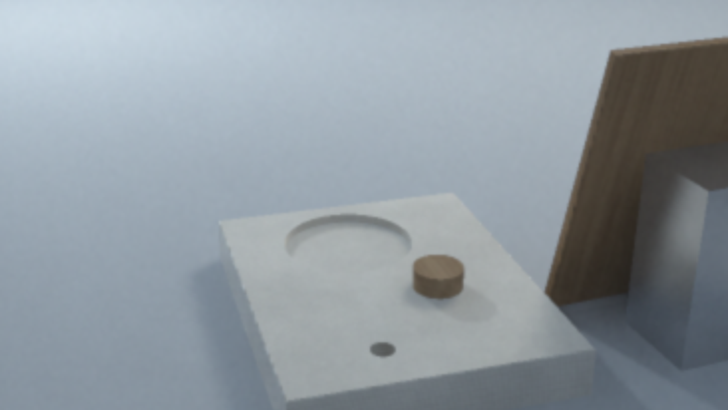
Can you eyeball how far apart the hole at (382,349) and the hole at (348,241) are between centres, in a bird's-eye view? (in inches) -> 3
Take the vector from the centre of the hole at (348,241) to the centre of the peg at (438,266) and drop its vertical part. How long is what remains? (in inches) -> 2
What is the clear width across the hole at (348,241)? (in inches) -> 2
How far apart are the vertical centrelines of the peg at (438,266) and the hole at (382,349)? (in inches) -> 2
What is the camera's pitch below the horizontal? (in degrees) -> 25
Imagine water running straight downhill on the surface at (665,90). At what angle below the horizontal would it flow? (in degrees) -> 75
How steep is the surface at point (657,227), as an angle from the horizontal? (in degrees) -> 90
